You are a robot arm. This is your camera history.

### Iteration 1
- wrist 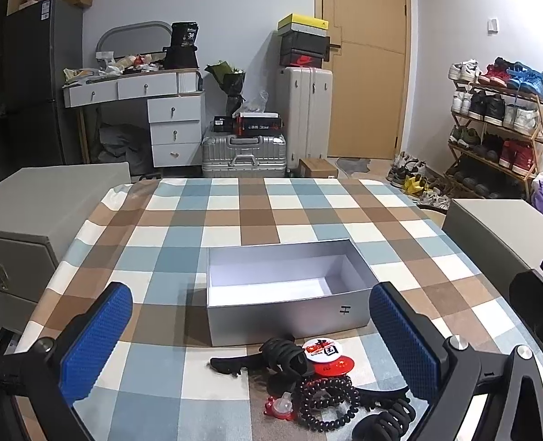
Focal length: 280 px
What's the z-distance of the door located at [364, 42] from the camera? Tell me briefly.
1867 millimeters.
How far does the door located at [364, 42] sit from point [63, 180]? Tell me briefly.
Roughly 2301 millimeters.

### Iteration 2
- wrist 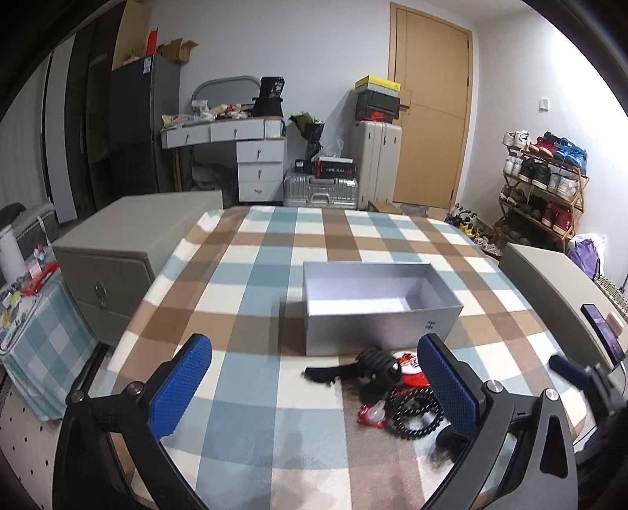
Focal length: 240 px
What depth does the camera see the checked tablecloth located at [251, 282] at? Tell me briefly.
Maybe 361 millimeters.
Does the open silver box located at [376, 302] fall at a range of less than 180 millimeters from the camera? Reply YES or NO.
NO
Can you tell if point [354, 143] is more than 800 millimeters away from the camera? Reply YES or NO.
YES
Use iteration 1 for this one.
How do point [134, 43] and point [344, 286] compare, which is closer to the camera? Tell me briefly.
Point [344, 286], I think.

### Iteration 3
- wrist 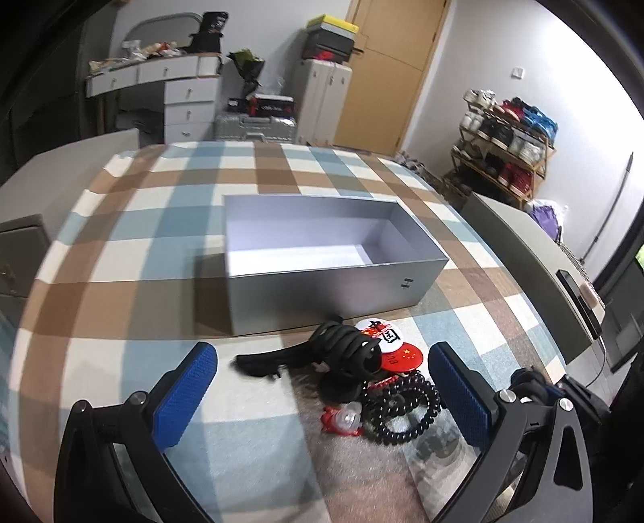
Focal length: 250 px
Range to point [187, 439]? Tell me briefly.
Looks like 112 millimeters.
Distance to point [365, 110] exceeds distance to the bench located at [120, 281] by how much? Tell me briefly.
I'd say 1676 millimeters.

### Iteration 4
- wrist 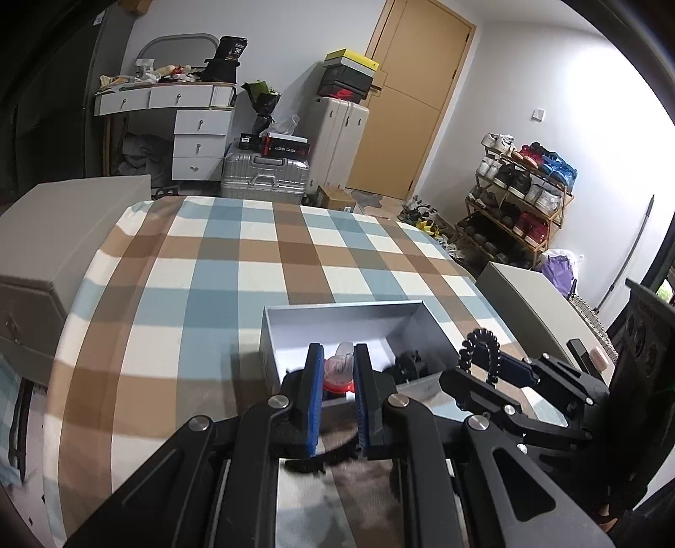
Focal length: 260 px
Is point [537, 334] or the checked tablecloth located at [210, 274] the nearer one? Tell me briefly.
That would be the checked tablecloth located at [210, 274].

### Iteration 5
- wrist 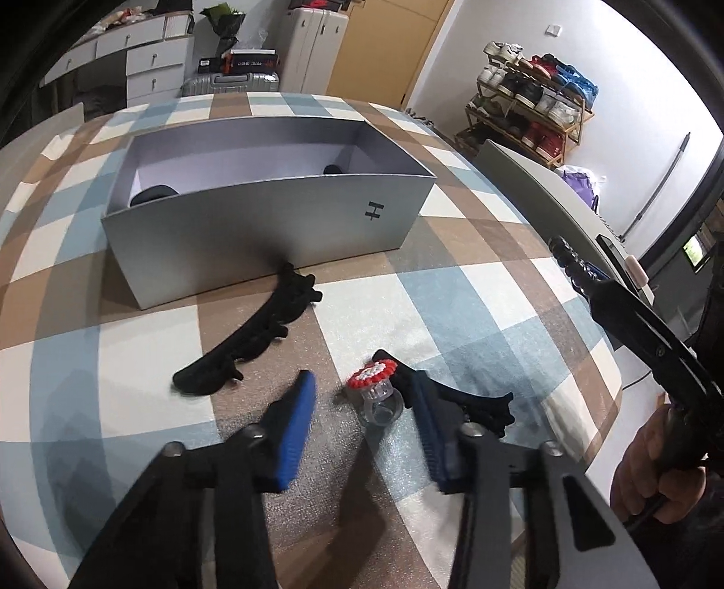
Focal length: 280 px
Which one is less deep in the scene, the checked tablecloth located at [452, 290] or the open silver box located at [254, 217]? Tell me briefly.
The open silver box sits closer.
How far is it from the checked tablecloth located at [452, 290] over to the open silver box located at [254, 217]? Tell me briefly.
Roughly 144 millimeters.
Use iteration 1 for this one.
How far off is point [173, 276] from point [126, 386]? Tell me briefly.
Approximately 176 millimeters.
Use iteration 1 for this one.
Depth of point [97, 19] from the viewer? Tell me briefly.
Roughly 1424 millimeters.
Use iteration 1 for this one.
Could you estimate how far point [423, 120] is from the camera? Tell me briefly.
Estimated at 2054 millimeters.
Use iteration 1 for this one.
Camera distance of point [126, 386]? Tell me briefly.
209 millimeters, roughly.
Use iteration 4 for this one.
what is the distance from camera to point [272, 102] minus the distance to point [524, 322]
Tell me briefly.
923 millimeters farther.
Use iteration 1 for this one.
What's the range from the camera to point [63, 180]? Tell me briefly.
522 millimeters from the camera.
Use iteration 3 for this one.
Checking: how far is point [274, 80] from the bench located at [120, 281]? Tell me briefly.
About 2003 millimeters.
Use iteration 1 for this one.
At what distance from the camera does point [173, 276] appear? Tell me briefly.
It's roughly 362 millimeters from the lens.
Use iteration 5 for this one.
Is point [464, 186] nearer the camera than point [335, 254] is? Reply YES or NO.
NO
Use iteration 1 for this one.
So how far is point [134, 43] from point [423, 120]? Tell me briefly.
About 2423 millimeters.
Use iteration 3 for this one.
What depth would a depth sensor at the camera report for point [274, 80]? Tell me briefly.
It's about 1463 millimeters away.
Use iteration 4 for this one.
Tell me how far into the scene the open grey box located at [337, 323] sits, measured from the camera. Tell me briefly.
268 millimeters from the camera.
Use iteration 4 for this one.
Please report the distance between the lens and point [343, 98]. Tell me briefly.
1330 millimeters or so.
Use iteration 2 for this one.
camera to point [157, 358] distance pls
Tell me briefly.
The depth is 224 millimeters.
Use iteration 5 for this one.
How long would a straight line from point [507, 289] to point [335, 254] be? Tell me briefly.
153 millimeters or so.
